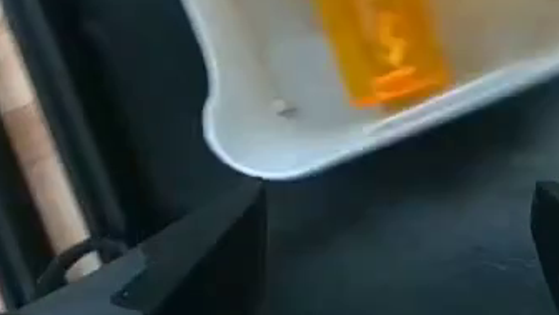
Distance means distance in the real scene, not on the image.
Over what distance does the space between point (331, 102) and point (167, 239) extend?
162 millimetres

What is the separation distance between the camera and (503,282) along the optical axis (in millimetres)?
228

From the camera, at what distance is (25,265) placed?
0.919ft

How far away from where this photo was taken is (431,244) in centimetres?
23.4

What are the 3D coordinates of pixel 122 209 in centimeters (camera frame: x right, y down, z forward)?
(-7.0, 2.3, 25.8)

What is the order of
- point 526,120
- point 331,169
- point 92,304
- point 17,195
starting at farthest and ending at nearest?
point 17,195
point 331,169
point 526,120
point 92,304

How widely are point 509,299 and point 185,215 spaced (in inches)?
5.97

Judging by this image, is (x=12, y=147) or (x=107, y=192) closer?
(x=107, y=192)

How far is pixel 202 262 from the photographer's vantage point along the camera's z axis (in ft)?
0.244

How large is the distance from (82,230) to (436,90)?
0.614 feet

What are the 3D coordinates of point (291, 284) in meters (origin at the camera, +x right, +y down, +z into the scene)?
(0.007, 0.058, 0.256)

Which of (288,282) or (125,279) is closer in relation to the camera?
(125,279)

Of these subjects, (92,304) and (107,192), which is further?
(107,192)

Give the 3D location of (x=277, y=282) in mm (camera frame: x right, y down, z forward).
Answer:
(0, 57, 258)

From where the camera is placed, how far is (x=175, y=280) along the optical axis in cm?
6.9

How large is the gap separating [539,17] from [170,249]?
7.42 inches

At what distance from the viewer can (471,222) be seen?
228mm

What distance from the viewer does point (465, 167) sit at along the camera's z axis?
0.225 metres

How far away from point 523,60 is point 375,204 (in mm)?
88

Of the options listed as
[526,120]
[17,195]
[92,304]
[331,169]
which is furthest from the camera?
[17,195]

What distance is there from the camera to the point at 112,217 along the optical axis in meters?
0.259

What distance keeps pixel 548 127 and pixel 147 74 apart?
18.3 centimetres

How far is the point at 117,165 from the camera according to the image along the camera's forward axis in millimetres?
265
